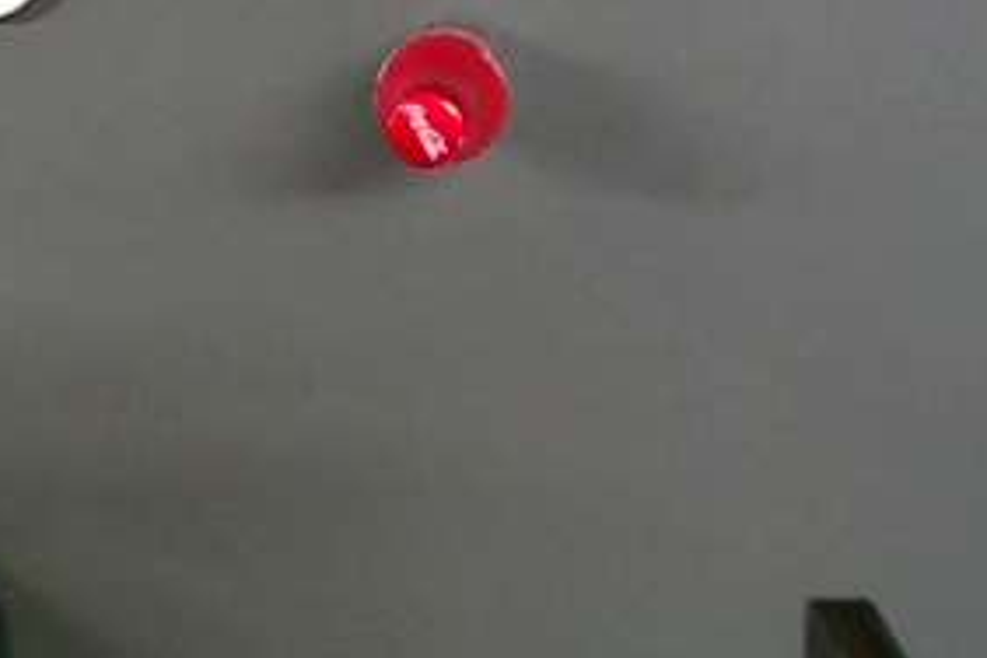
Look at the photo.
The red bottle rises 7.6 in from the work surface.
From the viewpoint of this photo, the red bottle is 18.1 in away.
